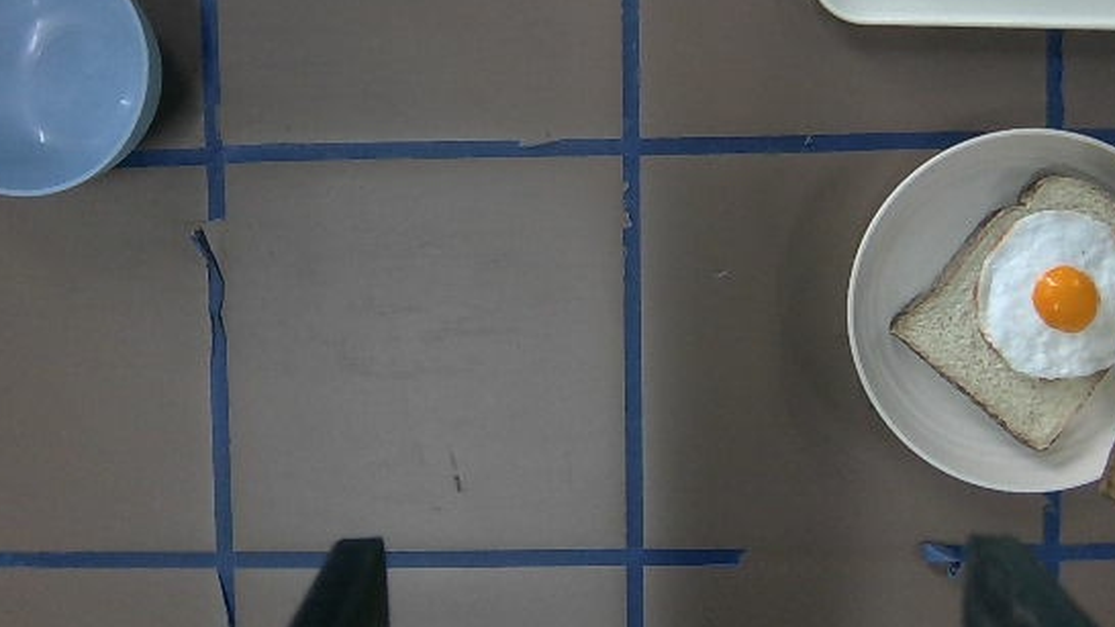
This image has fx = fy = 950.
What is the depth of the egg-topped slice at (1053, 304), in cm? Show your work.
Physical span ≈ 9.1 cm
Endpoints: (1022, 370), (1095, 219)
Span in pixels = √((1095 − 1022)² + (370 − 219)²) = 168 px
Distance from the camera = focal length × physical span / span in pixels = 950 × 9.1 / 168 = 51.5 cm
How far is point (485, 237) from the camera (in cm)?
54.3
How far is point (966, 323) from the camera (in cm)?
51.9
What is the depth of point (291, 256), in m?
0.546
